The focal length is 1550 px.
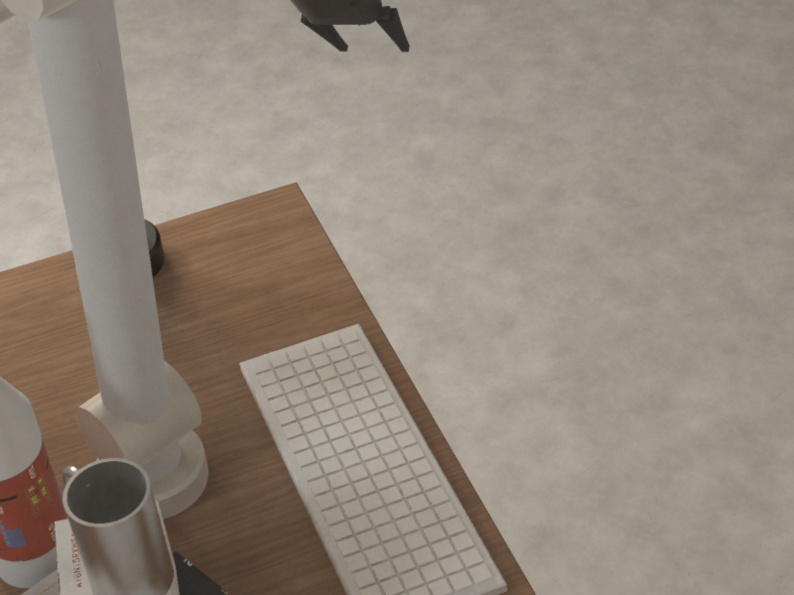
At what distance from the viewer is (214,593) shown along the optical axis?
1321 mm

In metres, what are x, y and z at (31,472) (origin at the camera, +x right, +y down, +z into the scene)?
(-0.309, 0.148, 1.306)

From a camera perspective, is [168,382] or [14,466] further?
[168,382]

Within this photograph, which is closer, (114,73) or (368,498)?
(114,73)

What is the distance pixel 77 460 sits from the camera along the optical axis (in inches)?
59.04

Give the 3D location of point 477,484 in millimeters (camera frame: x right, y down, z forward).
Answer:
(117, 271, 2236)

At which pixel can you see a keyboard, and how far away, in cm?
(367, 472), 144.9 cm

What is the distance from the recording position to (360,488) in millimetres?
1432

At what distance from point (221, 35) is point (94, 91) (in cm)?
206.1

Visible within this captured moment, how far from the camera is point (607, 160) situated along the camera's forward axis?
2747mm

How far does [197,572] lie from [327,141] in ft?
5.205

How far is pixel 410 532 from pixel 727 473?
95.0cm

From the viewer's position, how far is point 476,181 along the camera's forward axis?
272.5cm

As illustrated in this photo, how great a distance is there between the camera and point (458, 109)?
2.880 metres

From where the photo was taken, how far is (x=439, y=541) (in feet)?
4.548

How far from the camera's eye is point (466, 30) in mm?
3064

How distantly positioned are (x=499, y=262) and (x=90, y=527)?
151.5 centimetres

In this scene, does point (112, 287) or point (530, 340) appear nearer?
point (112, 287)
